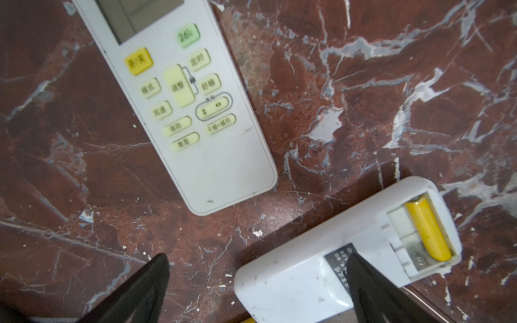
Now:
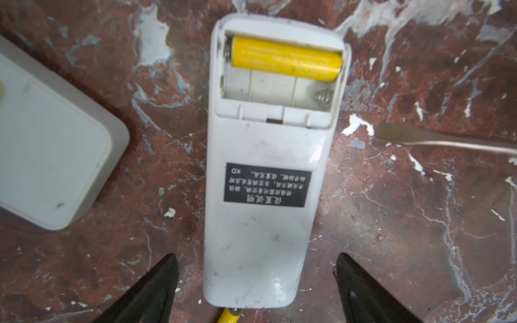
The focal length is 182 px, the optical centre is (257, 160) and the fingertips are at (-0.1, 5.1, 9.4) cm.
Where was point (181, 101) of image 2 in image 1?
[318, 170]
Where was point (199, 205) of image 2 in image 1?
[281, 239]
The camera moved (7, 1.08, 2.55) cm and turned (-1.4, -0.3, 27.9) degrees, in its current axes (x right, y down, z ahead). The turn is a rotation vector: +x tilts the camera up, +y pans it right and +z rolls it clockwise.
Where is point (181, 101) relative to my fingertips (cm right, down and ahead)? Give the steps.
Match in image 1: (318, 170)
Lens distortion: small
With the camera's turn undone = (318, 170) rotated by (1.4, 0.3, -27.9) degrees = (316, 136)
Disparity in x = 316 - 181 = 135 px
Pixels from centre = 316 - 257 = 59 px
Depth = (focal length × move right - pixels from centre × move ahead) / disparity = (182 × 7 - 59 × 2.55) / 135 = (1274 - 150.45) / 135 = 1123.55 / 135 = 8.3 cm
Right of the camera = (x - centre x) × depth / focal length = (181 - 257) × 8.3 / 182 = -3.5 cm
Down from the camera = (y - centre y) × depth / focal length = (101 - 160) × 8.3 / 182 = -2.7 cm
From the fingertips = (right, down, depth) - fingertips = (-3.5, -2.7, 8.3) - (-0.1, 5.1, 9.4) = (-3.4, -7.8, -1.1) cm
Between the fingers? no
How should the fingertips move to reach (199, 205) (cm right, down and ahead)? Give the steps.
Match in image 1: (281, 239)
Lens distortion: small
With the camera's turn undone = (281, 239) rotated by (1.4, 0.3, -27.9) degrees = (315, 214)
Disparity in x = 315 - 199 = 116 px
Pixels from centre = 315 - 257 = 58 px
Depth = (focal length × move right - pixels from centre × move ahead) / disparity = (182 × 7 - 58 × 2.55) / 116 = (1274 - 147.9) / 116 = 1126.1 / 116 = 9.7 cm
Right of the camera ≈ -3.1 cm
Down from the camera ≈ 2.2 cm
From the fingertips = (right, down, depth) - fingertips = (-3.1, 2.2, 9.7) - (-0.1, 5.1, 9.4) = (-3.0, -2.9, 0.3) cm
Between the fingers? no
